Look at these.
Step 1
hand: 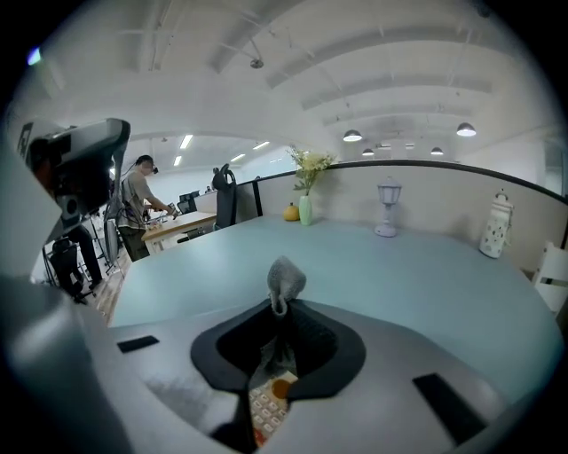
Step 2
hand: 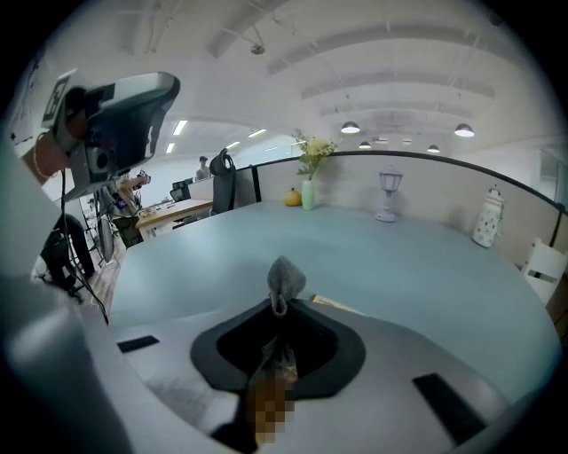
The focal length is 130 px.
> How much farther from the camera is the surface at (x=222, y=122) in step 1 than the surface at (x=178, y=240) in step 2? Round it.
170 cm
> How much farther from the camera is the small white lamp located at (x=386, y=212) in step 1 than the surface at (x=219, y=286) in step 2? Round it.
16 cm
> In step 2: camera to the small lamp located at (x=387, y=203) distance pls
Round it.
40 cm
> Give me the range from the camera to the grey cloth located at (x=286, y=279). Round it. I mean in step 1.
10 cm
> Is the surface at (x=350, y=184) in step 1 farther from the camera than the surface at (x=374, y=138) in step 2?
no
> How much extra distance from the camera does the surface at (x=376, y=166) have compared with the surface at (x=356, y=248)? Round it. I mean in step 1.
8 cm
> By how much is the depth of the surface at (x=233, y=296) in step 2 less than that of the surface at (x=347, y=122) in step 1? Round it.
362 cm
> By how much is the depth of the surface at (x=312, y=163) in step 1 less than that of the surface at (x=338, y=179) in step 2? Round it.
10 cm
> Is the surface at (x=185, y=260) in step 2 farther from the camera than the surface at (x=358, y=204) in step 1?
no
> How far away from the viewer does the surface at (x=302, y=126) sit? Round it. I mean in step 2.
344 cm
